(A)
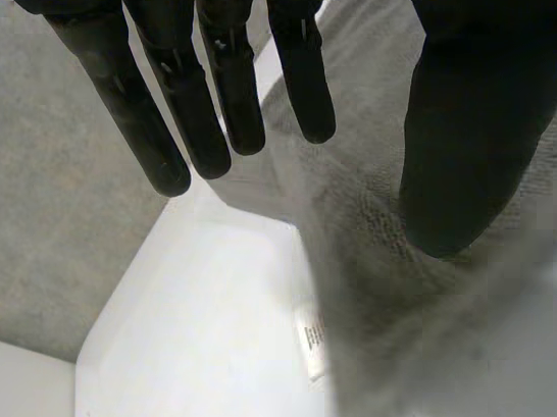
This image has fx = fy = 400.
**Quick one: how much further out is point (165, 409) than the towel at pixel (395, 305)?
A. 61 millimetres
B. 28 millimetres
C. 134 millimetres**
C

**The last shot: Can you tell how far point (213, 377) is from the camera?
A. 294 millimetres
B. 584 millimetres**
A

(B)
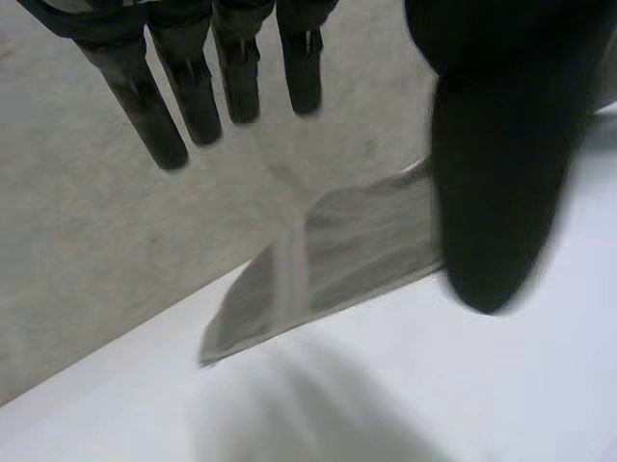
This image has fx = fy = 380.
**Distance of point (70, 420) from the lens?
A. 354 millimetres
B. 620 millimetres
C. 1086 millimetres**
A

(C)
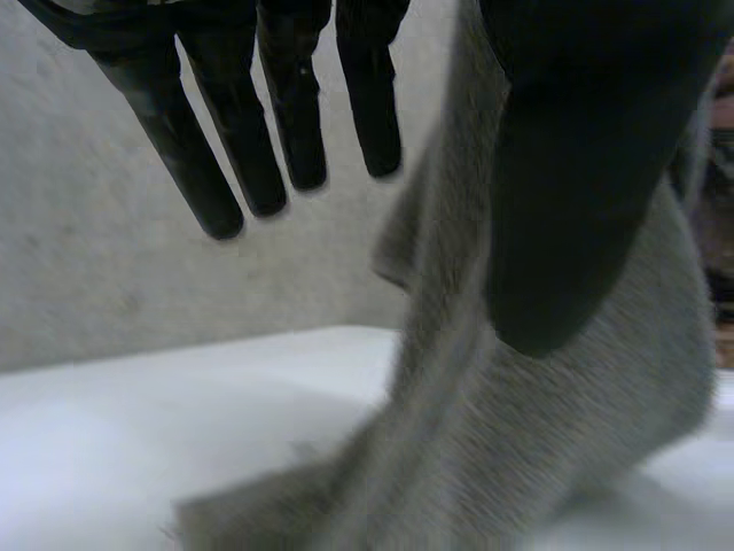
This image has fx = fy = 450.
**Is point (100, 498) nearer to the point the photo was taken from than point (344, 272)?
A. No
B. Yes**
B

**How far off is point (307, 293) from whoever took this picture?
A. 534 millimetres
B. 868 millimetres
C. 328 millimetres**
B

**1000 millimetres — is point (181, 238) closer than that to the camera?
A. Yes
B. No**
A

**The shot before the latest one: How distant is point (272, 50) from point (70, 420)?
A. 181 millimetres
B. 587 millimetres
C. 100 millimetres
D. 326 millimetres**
B

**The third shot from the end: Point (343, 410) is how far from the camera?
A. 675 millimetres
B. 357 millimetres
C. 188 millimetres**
C

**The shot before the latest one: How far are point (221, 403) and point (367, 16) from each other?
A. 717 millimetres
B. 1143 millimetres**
A

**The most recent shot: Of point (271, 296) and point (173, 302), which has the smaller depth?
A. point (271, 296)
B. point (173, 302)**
B

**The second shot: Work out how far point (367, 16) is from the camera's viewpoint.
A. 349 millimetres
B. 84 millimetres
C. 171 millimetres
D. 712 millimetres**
D

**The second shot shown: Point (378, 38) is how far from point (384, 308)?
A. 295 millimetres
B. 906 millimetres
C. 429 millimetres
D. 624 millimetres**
D

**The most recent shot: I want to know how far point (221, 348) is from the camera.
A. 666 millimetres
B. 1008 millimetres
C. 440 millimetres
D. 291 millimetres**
A

